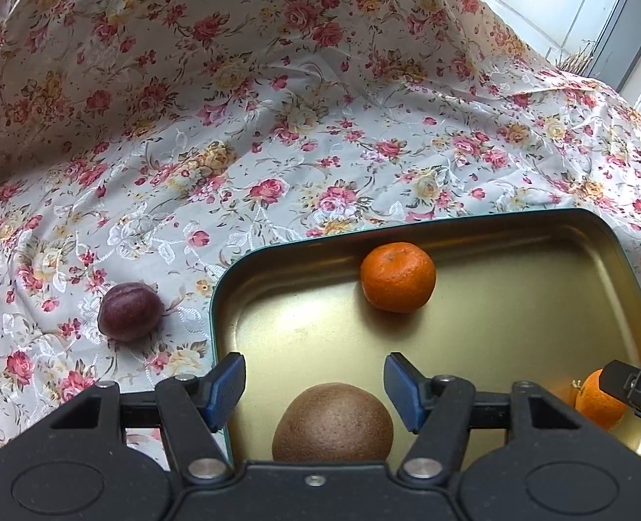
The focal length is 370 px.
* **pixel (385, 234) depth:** 21.1 cm.
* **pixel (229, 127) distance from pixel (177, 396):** 24.6 cm.
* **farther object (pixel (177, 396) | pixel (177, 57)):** Pixel (177, 57).
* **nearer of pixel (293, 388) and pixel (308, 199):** Pixel (293, 388).
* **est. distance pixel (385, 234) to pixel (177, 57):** 23.1 cm.
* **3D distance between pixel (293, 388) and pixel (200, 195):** 15.4 cm.
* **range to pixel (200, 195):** 25.7 cm.
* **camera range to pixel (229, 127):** 28.0 cm.
